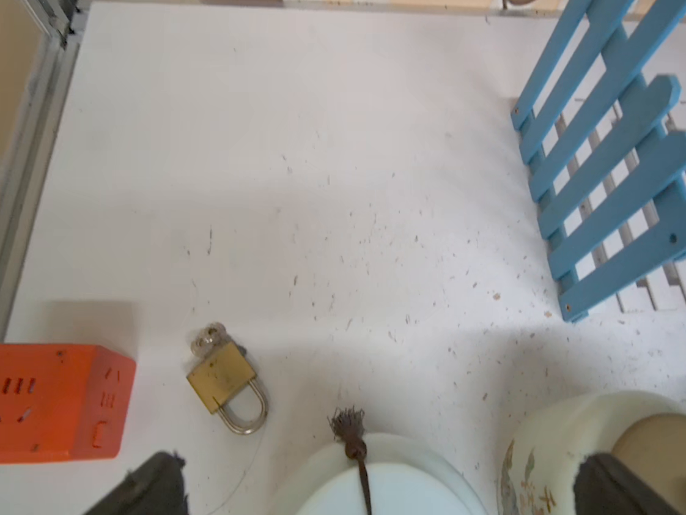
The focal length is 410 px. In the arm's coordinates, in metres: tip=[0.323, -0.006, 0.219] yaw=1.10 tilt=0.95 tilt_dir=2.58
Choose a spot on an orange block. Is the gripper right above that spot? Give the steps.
Orange block: at (49, 394)
Spot straight below the gripper: (359, 470)
Offset right in the picture ≈ -0.169 m
Offset up in the picture ≈ 0.034 m
Picture right, in the arm's axes = (cos(yaw), sin(yaw)) = (cos(1.10), sin(1.10)) = (0.454, 0.891)
Picture up, in the arm's axes = (-sin(yaw), cos(yaw)) = (-0.891, 0.454)
Move = offset right * picture right + offset up * picture up = -0.169 * (0.454, 0.891) + 0.034 * (-0.891, 0.454) = (-0.107, -0.135) m
Goal = tip + move = (0.323, -0.006) + (-0.107, -0.135) = (0.216, -0.141) m
Distance to move = sqrt((-0.107)^2 + (-0.135)^2) = 0.172 m
Lined up (within 0.02 m)? 0.172 >= 0.02, so no
